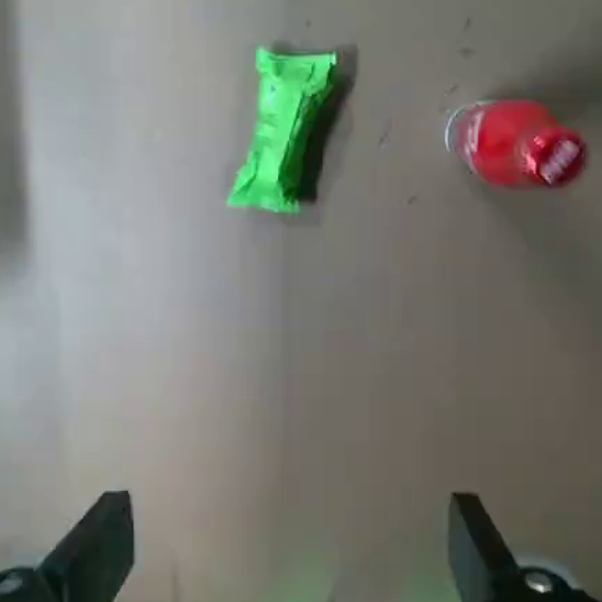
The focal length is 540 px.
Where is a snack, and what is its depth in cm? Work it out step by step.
Pixel: (280, 128)
Edges: (267, 210), (297, 53)
Apparent size = √((297 − 267)² + (210 − 53)²) = 160 px
Actual size ≈ 11.8 cm
Distance from the camera = focal length × actual size / apparent size = 540 × 11.8 / 160 = 39.8 cm
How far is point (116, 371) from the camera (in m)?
0.522
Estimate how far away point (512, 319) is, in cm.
47.5
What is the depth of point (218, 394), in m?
0.523
